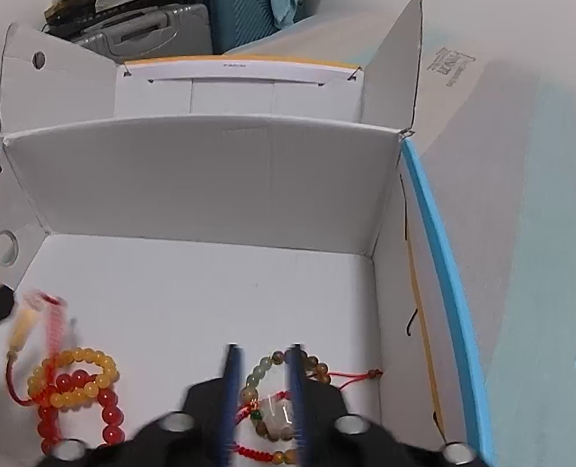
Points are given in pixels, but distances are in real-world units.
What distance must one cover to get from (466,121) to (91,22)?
2.689ft

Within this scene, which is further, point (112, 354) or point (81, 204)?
point (81, 204)

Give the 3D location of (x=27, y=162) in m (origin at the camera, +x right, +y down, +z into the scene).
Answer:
(-0.226, -0.070, 0.243)

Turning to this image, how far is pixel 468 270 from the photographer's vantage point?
0.959 ft

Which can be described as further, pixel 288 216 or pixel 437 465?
pixel 288 216

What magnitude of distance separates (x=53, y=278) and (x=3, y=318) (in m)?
0.16

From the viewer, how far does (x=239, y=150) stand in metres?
0.24

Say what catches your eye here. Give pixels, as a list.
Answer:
- mixed-bead bracelets (276, 415)

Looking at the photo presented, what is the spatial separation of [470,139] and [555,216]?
7.64 inches

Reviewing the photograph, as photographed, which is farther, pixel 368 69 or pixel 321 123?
pixel 368 69

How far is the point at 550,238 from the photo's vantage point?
0.34 meters

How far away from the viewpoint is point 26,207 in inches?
10.59

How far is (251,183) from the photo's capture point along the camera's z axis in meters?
0.25

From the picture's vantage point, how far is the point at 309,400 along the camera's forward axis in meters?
0.08

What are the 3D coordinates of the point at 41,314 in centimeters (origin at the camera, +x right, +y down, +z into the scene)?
(-20.9, 6.4, 23.9)

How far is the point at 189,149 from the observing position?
0.781 feet

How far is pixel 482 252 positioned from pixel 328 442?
30.6cm

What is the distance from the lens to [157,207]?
0.905 feet
